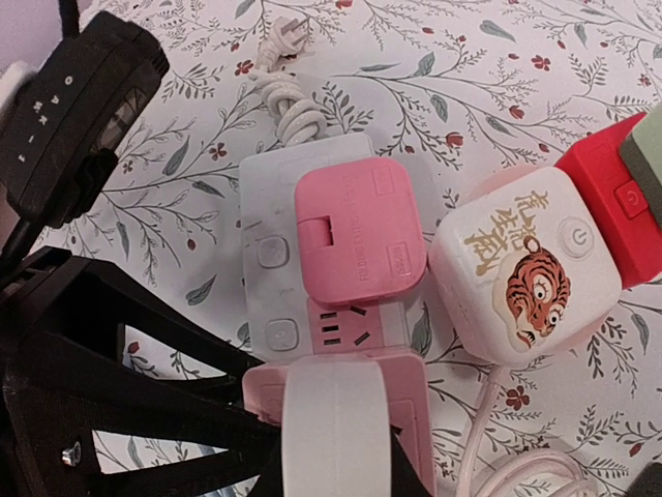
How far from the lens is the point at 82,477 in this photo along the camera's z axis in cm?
6.4

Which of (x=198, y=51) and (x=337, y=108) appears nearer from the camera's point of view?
(x=337, y=108)

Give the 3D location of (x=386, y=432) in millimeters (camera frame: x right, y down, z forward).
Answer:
(11, 39, 68)

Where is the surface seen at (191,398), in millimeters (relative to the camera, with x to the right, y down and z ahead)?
(-37, 39, 81)

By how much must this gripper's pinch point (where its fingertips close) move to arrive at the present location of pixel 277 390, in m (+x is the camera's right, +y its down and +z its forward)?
(-0.019, -0.007, 0.012)

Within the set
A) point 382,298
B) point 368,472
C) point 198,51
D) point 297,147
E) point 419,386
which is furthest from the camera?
point 198,51

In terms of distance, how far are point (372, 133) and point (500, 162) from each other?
0.274ft

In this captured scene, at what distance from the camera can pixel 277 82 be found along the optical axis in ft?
0.774

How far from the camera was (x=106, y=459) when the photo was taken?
19.5 cm

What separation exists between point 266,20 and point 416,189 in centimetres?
21.0

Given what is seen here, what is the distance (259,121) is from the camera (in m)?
0.237

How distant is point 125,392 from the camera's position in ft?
0.222

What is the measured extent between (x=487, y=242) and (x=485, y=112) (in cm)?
14.8

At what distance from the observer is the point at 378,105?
0.224 m

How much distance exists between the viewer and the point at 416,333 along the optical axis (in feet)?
0.608

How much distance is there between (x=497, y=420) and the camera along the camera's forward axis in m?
0.165

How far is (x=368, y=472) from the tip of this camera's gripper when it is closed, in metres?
0.032

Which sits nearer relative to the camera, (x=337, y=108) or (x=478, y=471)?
(x=478, y=471)

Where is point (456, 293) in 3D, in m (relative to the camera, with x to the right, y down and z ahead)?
(0.042, 0.016, 0.114)

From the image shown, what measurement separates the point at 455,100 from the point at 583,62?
129 millimetres

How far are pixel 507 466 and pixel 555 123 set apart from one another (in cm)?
22.0

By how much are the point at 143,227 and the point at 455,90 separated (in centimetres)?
24.3

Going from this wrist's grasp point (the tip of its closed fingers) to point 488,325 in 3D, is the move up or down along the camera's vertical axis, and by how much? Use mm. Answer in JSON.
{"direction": "up", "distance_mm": 28}

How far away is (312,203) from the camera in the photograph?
0.163 m

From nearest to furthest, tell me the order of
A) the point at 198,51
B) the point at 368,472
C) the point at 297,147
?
the point at 368,472 < the point at 297,147 < the point at 198,51

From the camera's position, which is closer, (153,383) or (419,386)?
(153,383)

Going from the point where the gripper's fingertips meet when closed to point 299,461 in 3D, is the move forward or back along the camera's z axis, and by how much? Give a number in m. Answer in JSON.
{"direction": "back", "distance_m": 0.031}
